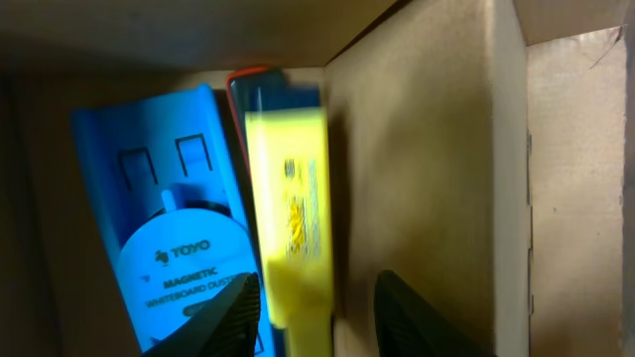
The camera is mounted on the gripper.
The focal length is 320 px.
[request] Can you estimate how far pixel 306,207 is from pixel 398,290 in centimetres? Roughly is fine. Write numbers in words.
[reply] Four centimetres.
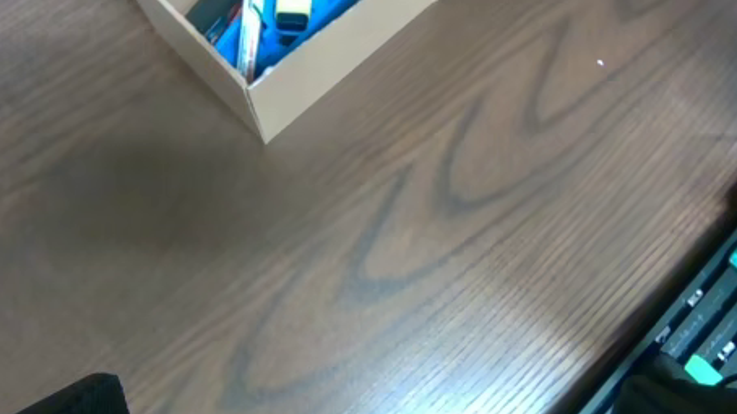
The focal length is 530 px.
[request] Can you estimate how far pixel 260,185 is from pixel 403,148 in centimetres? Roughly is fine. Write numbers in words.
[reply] Eleven centimetres.
